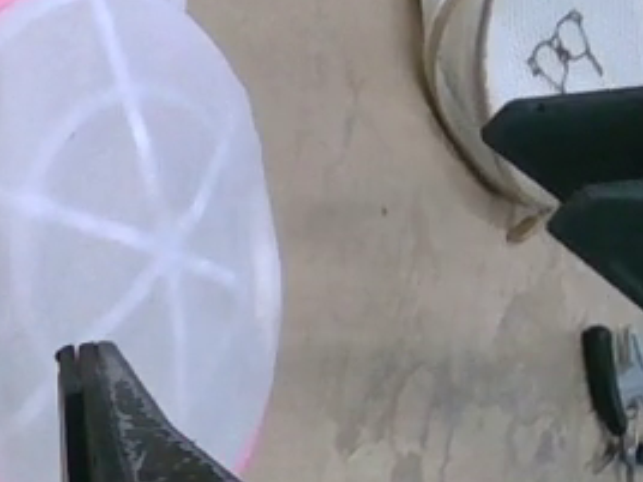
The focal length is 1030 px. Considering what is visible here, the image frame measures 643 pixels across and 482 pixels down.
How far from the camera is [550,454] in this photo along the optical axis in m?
0.56

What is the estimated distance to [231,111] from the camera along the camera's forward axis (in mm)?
312

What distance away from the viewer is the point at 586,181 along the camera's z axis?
28.5cm

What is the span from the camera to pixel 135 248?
0.27 meters

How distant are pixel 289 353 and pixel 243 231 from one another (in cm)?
10.8

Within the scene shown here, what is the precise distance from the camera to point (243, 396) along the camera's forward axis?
31.2 centimetres

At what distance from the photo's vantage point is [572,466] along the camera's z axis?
0.58m

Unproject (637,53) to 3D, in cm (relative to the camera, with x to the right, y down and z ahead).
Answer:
(16.1, -10.1, 59.8)

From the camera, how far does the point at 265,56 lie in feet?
1.35

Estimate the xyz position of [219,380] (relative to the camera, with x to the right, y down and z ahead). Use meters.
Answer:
(-0.030, 0.039, 0.296)

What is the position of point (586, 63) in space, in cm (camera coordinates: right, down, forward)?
(12.9, -9.2, 56.8)

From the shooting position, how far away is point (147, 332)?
0.877ft

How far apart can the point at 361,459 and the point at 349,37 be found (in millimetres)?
178

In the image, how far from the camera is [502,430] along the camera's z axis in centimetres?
52.7
